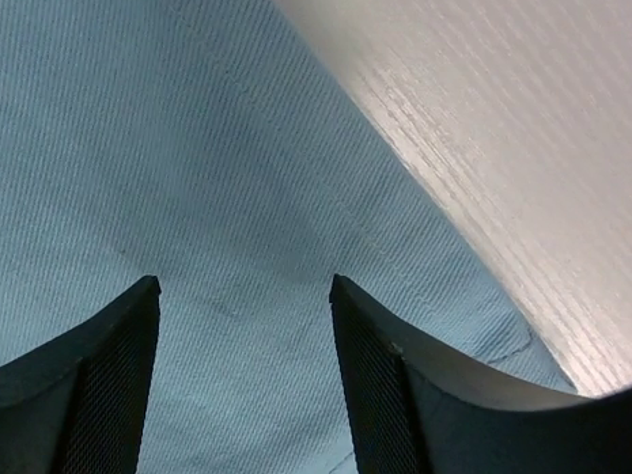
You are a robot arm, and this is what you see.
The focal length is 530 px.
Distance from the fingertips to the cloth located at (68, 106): 69 mm.
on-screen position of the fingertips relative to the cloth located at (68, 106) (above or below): Below.
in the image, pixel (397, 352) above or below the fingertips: Below.
